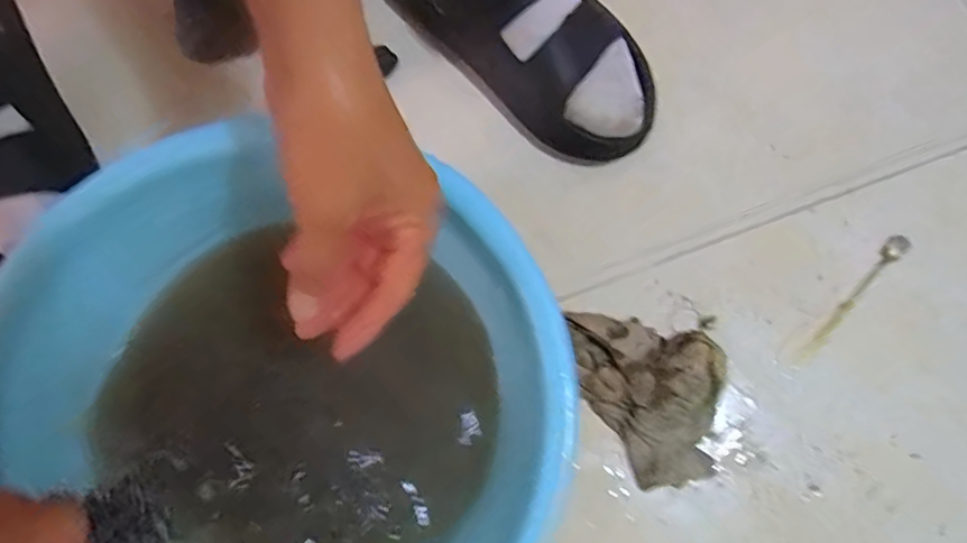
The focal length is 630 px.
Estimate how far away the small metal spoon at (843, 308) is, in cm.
52.3
